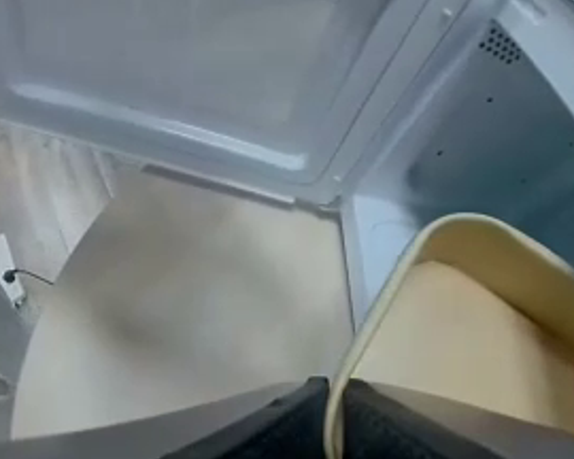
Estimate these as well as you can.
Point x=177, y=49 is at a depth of 19.4cm.
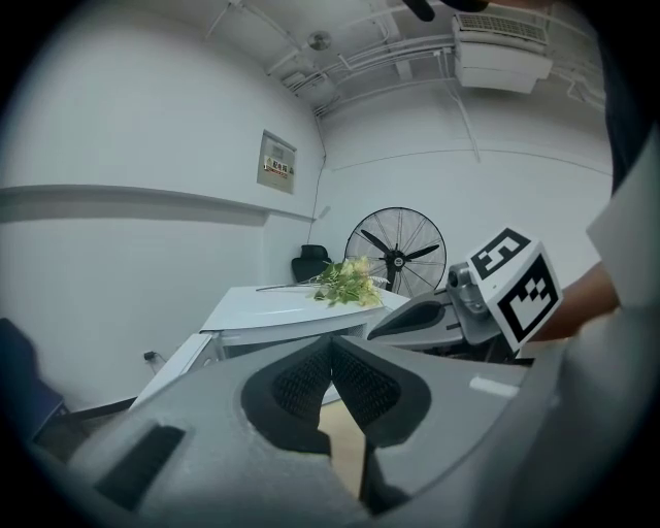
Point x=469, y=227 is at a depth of 114.9cm.
